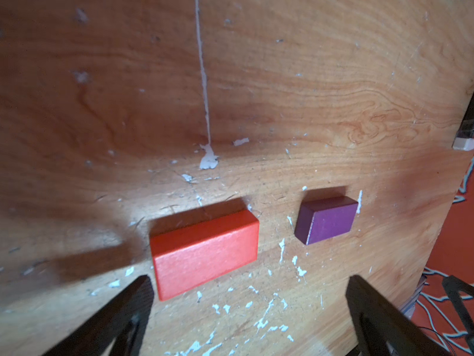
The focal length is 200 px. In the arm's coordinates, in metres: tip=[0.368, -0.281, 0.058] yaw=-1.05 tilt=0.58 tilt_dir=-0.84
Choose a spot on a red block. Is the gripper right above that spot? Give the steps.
Red block: pixel (203, 254)
Where the gripper would land: (225, 254)
Error right in the image ≈ -0.012 m
Error up in the image ≈ 0.005 m
Image right, in the arm's axes = (cos(yaw), sin(yaw)) = (cos(-1.05), sin(-1.05)) = (0.498, -0.867)
Image up, in the arm's axes = (-sin(yaw), cos(yaw)) = (0.867, 0.498)
Move = error right * image right + error up * image up = -0.012 * (0.498, -0.867) + 0.005 * (0.867, 0.498) = (-0.002, 0.013) m
New position = tip + move = (0.368, -0.281) + (-0.002, 0.013) = (0.366, -0.268) m
Distance to move = sqrt((-0.002)^2 + 0.013^2) = 0.013 m
Lined up (within 0.02 m)? 0.013 < 0.02, so yes
